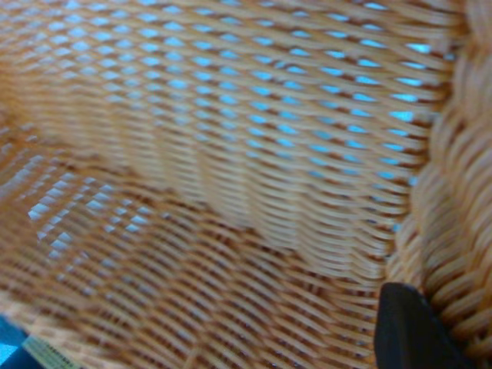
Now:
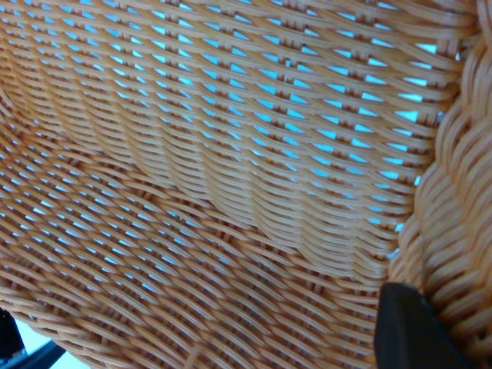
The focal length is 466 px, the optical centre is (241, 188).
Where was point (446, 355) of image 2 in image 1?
on the gripper
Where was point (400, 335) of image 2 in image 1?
on the gripper
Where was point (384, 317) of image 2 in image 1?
on the gripper
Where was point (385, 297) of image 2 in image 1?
on the gripper
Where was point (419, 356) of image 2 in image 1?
on the gripper
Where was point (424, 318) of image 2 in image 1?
on the gripper
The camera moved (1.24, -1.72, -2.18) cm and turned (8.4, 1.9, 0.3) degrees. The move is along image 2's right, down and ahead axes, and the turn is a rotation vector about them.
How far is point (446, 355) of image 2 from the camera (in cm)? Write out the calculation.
Match in image 1: it moves with the camera, so can't triangulate
Depth by eye ≈ 9.0 cm
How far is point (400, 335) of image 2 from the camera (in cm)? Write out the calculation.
Match in image 1: it moves with the camera, so can't triangulate
Depth by eye ≈ 9.8 cm
